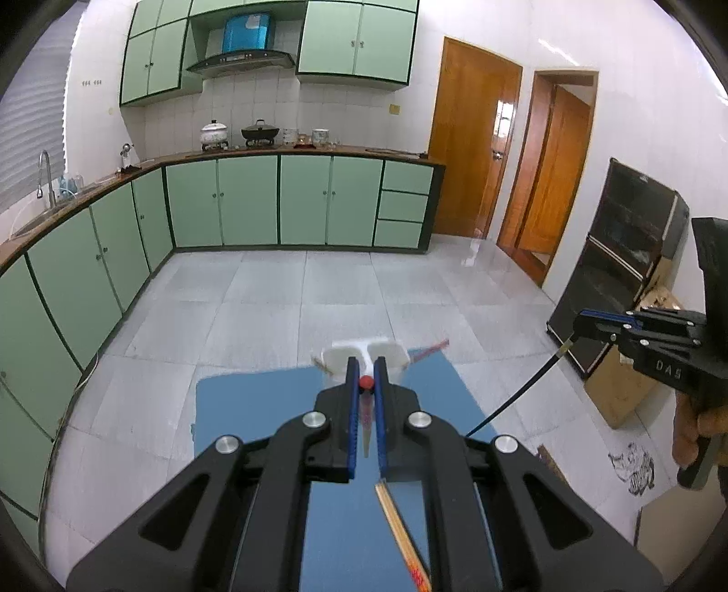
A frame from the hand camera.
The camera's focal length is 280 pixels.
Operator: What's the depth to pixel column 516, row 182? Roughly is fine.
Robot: 2.4 m.
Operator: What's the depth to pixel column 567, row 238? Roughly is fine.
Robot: 1.8 m.
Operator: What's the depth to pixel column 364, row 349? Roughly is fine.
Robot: 0.5 m.
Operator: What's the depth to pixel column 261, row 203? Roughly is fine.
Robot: 1.8 m.
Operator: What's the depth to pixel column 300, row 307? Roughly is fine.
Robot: 1.6 m.
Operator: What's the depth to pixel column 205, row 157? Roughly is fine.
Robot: 1.6 m.
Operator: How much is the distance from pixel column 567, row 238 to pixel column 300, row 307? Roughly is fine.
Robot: 2.1 m.
